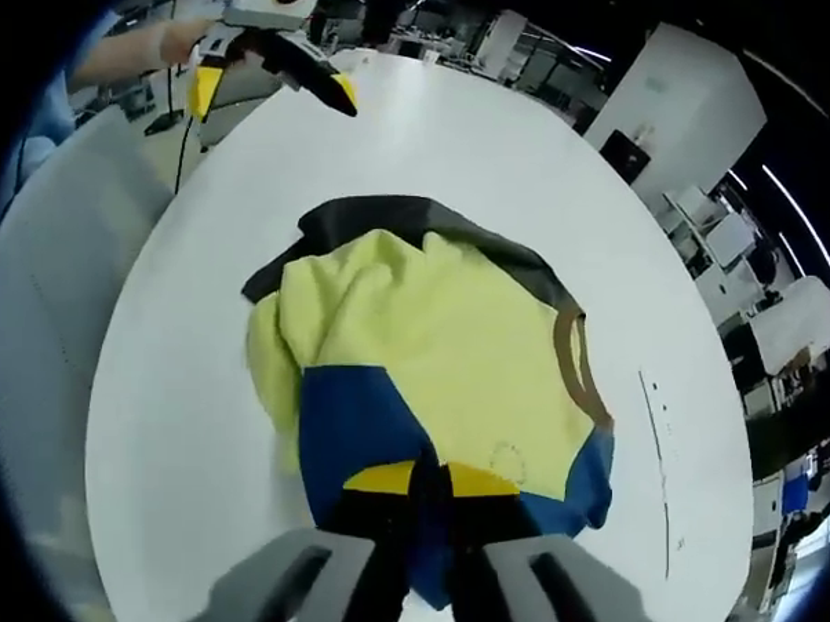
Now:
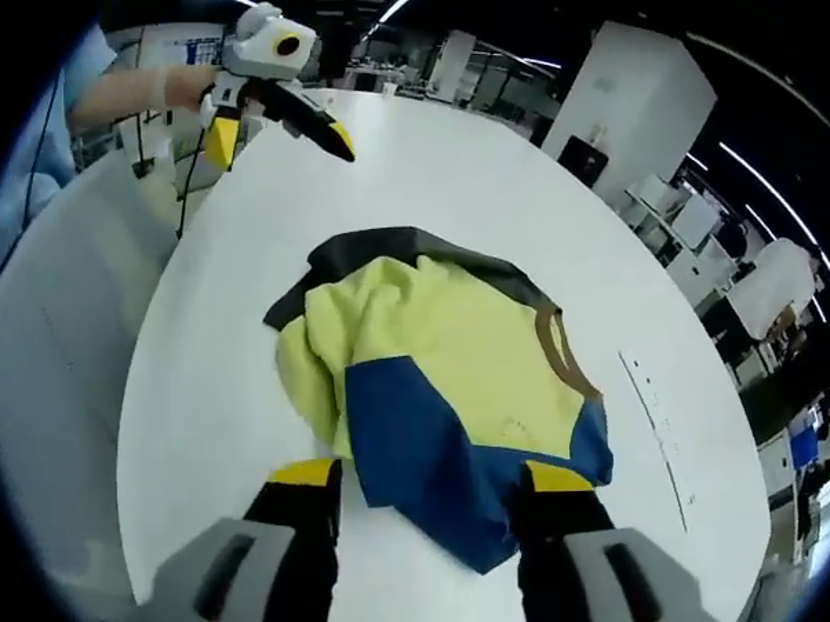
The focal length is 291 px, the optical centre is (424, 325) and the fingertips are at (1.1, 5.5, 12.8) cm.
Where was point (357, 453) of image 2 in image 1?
[305, 471]
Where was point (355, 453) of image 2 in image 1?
[303, 470]
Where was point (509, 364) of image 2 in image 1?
[515, 374]
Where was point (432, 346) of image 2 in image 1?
[424, 344]
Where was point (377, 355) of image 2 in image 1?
[342, 357]
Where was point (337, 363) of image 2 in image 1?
[306, 351]
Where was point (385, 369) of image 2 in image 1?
[348, 377]
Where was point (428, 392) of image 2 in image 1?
[397, 408]
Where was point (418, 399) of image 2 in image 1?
[384, 415]
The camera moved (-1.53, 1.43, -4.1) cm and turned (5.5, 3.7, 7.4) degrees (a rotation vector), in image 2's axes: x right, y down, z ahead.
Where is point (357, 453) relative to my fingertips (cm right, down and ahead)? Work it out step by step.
Match in image 1: (305, 471)
Lens distortion: too large to triangulate
Estimated depth ≈ 14.2 cm
Right of the camera ≈ -3.5 cm
Down from the camera ≈ 6.8 cm
Offset = (right, down, depth) − fingertips = (-3.5, 6.8, 14.2) − (1.1, 5.5, 12.8) = (-4.6, 1.3, 1.4) cm
If I closed now, would that point be between the fingertips? maybe
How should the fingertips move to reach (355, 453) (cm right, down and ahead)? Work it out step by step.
Match in image 1: (303, 470)
Lens distortion: too large to triangulate
Estimated depth ≈ 14.2 cm
Right of the camera ≈ -3.7 cm
Down from the camera ≈ 6.8 cm
Offset = (right, down, depth) − fingertips = (-3.7, 6.8, 14.2) − (1.1, 5.5, 12.8) = (-4.8, 1.3, 1.4) cm
If I closed now, would that point be between the fingertips? maybe
